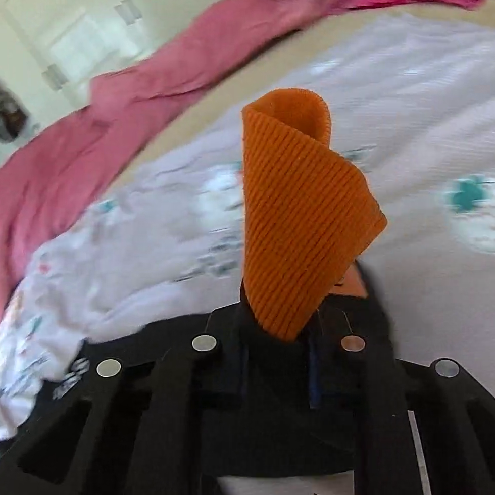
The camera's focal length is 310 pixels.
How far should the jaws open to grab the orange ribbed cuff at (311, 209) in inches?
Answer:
1.6
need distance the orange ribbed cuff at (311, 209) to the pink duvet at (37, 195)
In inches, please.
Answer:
44.3
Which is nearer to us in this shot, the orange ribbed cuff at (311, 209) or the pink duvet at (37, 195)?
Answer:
orange ribbed cuff
